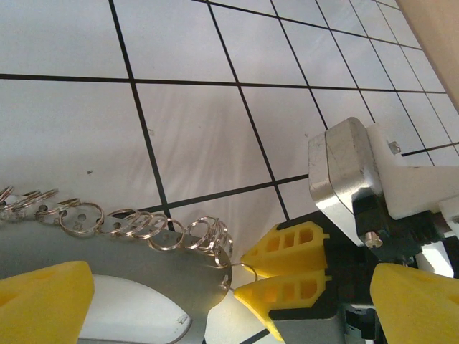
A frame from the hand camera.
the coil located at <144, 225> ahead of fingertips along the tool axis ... 7.7 cm
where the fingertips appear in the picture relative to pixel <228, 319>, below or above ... Above
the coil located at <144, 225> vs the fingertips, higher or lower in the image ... Higher
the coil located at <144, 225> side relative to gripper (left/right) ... Left
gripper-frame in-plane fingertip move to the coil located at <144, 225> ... Left by 5.5 cm / down by 3.7 cm
